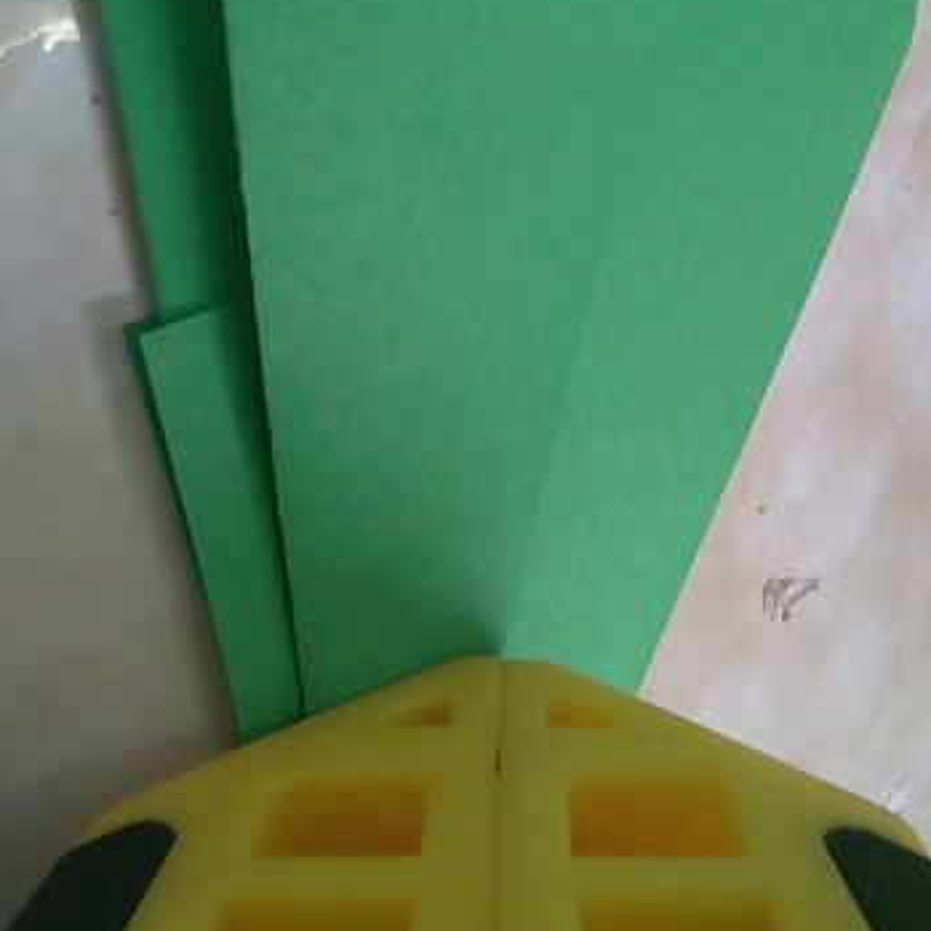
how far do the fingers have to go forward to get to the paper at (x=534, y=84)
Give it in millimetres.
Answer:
15 mm
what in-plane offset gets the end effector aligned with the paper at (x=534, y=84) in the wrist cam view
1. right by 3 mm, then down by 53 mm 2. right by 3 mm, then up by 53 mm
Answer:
2
